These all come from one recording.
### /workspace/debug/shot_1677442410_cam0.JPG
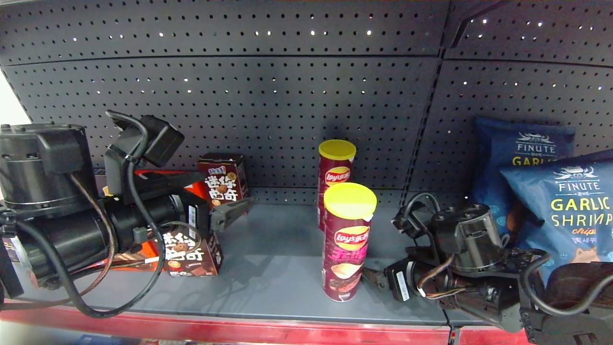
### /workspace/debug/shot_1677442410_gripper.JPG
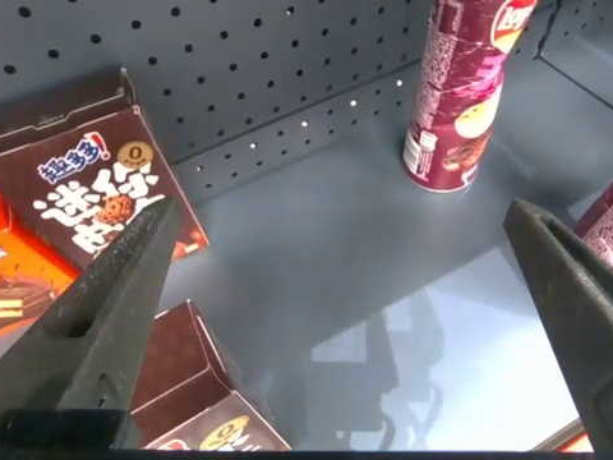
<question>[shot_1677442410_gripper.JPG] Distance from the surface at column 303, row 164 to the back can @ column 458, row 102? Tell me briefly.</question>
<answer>15.5 centimeters or so.</answer>
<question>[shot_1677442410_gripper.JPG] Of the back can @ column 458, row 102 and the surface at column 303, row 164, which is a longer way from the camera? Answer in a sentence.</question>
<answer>My answer is the surface at column 303, row 164.</answer>
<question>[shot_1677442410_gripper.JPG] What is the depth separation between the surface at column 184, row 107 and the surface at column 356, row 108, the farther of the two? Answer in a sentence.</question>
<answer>The surface at column 356, row 108 sits 8.5 centimeters further back.</answer>
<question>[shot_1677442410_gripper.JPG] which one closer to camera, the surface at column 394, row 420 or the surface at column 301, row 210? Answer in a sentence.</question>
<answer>It's the surface at column 394, row 420.</answer>
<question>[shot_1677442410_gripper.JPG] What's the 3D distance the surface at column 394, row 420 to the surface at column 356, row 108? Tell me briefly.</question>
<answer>Straight line: 26.2 centimeters.</answer>
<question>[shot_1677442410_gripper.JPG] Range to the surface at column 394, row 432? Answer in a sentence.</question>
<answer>It's about 26.1 centimeters away.</answer>
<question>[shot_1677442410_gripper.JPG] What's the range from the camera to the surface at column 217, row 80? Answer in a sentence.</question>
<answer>I'd say 29.9 centimeters.</answer>
